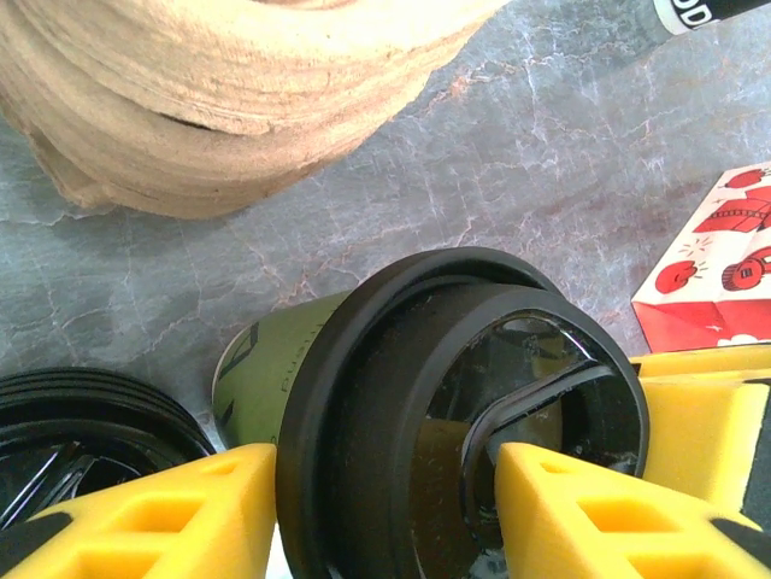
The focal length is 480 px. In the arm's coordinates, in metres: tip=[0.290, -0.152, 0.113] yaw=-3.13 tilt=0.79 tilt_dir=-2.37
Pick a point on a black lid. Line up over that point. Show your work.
Black lid: at (398, 411)
Where the gripper would land: (385, 466)
Error right in the picture ≈ -0.008 m (as if seen from straight overhead; perspective puts the point's pixel right of the landing spot)
Error up in the picture ≈ 0.014 m
Picture right, in the arm's axes = (cos(yaw), sin(yaw)) = (cos(-3.13), sin(-3.13)) = (-1.000, -0.012)
Picture up, in the arm's axes = (-sin(yaw), cos(yaw)) = (0.012, -1.000)
Move = error right · picture right + error up · picture up = -0.008 · (-1.000, -0.012) + 0.014 · (0.012, -1.000) = (0.008, -0.014) m
New position = tip + move = (0.290, -0.152) + (0.008, -0.014) = (0.298, -0.166) m
Length of the move = √(0.008² + (-0.014)²) = 0.016 m
Lined up already (within 0.02 m)? 0.016 < 0.02, so yes
